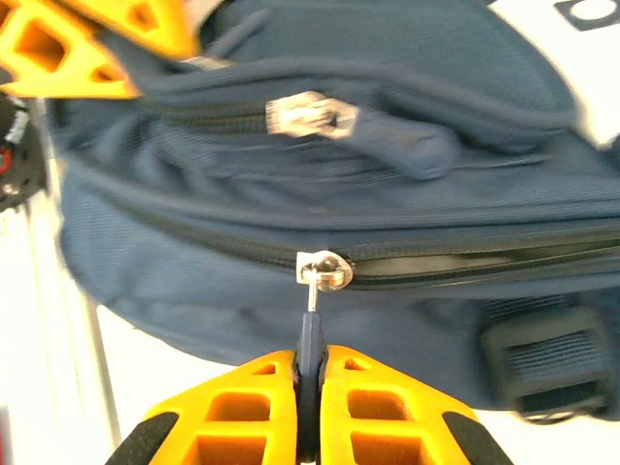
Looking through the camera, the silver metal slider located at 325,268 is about 0.096 m away.
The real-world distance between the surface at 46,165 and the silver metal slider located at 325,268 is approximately 0.421 m.
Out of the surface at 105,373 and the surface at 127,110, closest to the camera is the surface at 127,110.
